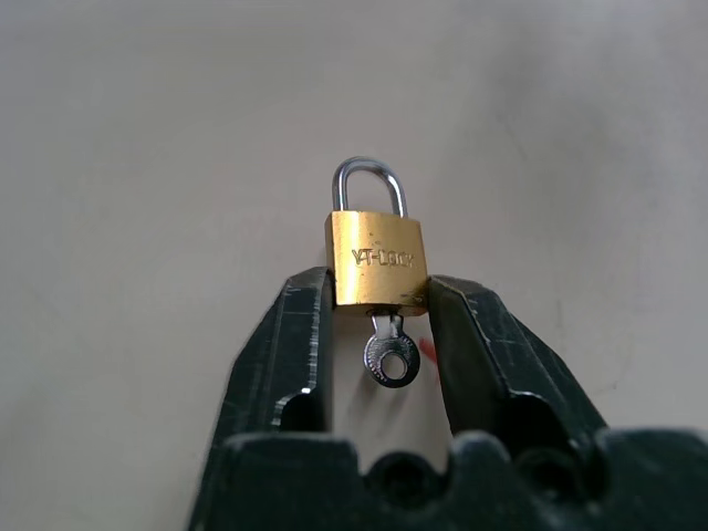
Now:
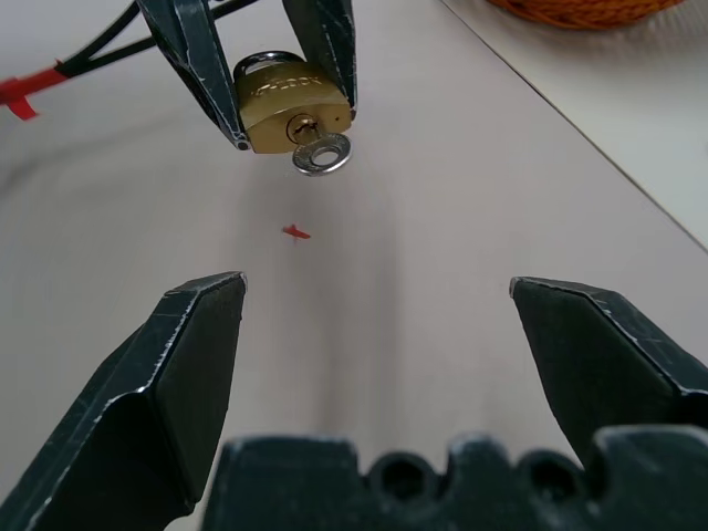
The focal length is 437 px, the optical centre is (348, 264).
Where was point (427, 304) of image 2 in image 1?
out of view
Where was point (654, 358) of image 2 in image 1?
on the gripper
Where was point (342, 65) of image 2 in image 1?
moved
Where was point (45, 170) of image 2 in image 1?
[21, 56]
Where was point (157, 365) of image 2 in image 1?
on the gripper
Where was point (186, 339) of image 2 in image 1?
on the gripper
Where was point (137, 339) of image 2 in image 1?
on the gripper
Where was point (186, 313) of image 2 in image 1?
on the gripper
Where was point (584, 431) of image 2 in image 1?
on the gripper
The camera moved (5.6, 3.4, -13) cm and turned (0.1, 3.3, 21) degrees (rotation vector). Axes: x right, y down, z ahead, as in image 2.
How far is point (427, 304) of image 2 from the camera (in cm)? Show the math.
Same point in image 1: out of view, so can't triangulate
Depth by eye ≈ 23.1 cm
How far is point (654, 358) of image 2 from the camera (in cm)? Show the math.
Same point in image 1: it moves with the camera, so can't triangulate
Depth by eye ≈ 6.2 cm
